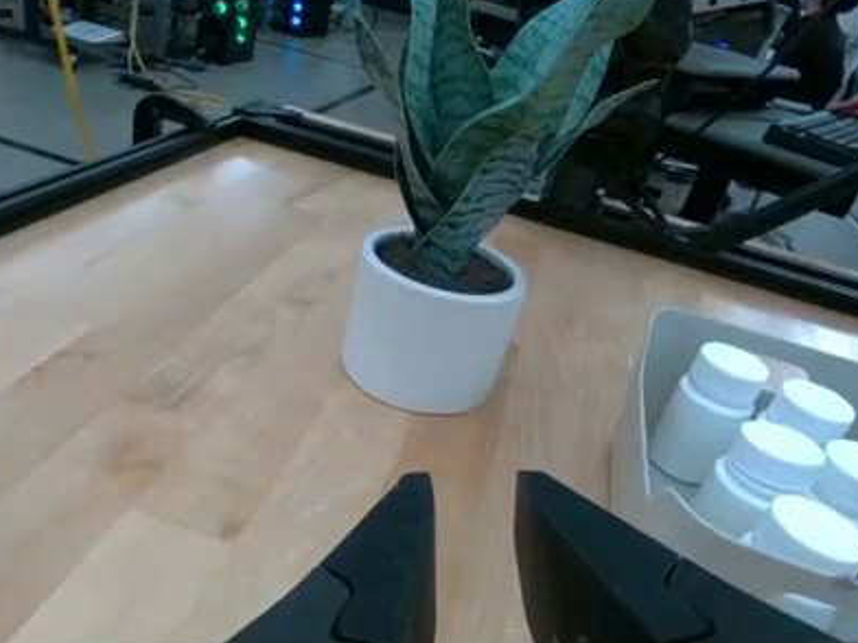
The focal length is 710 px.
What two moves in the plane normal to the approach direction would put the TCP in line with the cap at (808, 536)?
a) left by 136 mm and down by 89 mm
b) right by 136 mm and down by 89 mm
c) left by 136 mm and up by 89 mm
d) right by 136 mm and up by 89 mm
b) right by 136 mm and down by 89 mm
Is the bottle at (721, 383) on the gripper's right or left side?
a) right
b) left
a) right
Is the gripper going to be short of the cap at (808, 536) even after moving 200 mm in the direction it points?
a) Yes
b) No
b) No
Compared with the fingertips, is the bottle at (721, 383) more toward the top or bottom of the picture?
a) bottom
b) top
b) top
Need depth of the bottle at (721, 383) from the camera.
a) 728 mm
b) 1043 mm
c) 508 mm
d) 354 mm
d) 354 mm
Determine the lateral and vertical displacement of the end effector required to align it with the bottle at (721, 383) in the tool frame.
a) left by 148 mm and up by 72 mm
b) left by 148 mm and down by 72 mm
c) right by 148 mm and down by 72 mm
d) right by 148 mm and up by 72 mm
c) right by 148 mm and down by 72 mm
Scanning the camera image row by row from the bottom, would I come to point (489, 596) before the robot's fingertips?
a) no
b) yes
b) yes
